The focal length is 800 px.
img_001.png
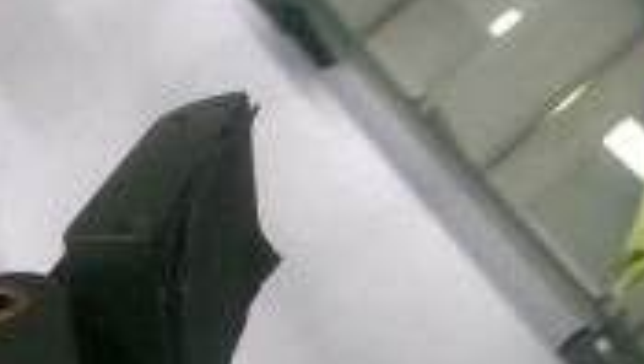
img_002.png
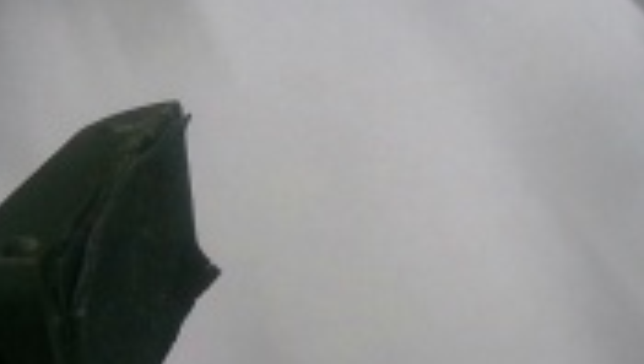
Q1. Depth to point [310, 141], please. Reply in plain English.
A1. The camera's distance to point [310, 141] comes out to 211 mm.

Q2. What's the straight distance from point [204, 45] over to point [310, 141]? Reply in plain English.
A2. Measured point to point, point [204, 45] and point [310, 141] are 52 mm apart.

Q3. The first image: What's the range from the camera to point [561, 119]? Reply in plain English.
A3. The camera is separated from point [561, 119] by 175 mm.

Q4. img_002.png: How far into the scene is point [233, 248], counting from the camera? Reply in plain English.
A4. In camera coordinates, point [233, 248] has a depth of 207 mm.

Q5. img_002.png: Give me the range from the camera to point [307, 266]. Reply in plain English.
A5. Measured from the camera, point [307, 266] is 196 mm away.

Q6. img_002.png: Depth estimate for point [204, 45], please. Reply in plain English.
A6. From where the picture was taken, point [204, 45] is about 240 mm away.

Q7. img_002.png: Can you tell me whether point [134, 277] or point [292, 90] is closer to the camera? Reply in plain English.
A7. Between point [134, 277] and point [292, 90], the lens is nearest to point [134, 277].

